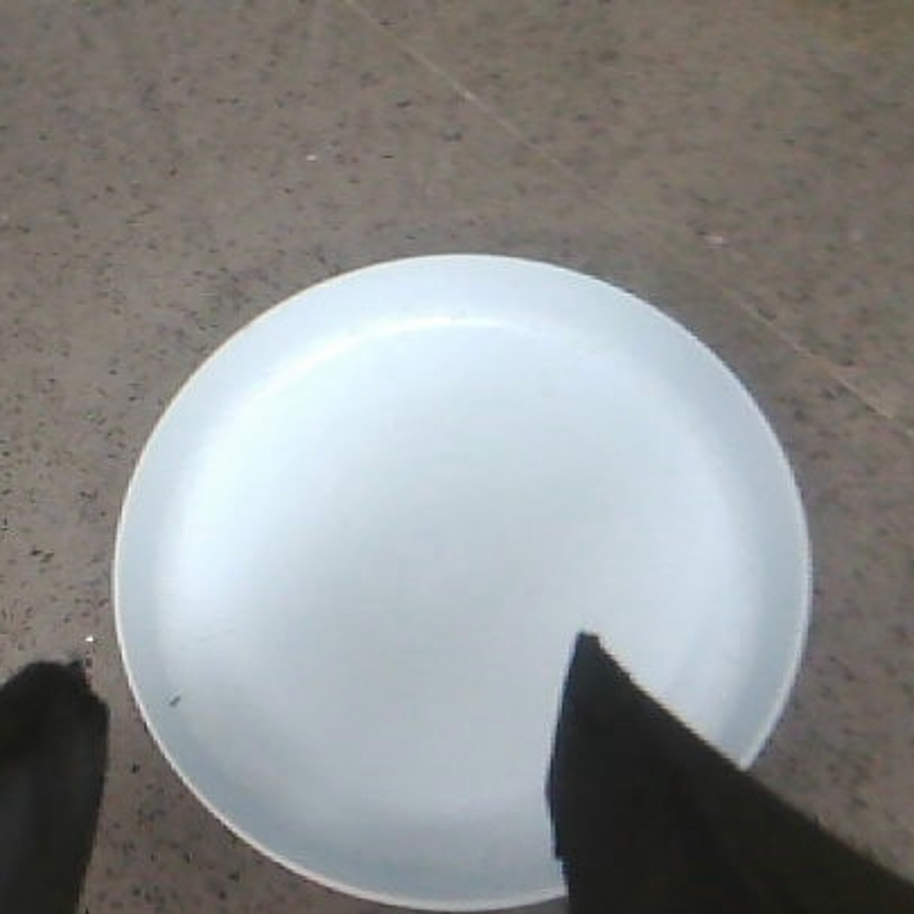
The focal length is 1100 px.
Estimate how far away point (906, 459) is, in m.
0.313
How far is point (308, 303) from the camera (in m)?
0.334
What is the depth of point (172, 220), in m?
0.374
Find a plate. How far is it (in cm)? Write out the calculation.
Pixel: (447, 463)
Endpoints: (177, 768), (734, 376)
Size in the image = √((734 − 177)² + (768 − 376)²) = 681 px
Real size ≈ 18.5 cm
Depth = focal length × real size / size in the image = 1100 × 18.5 / 681 = 29.9 cm
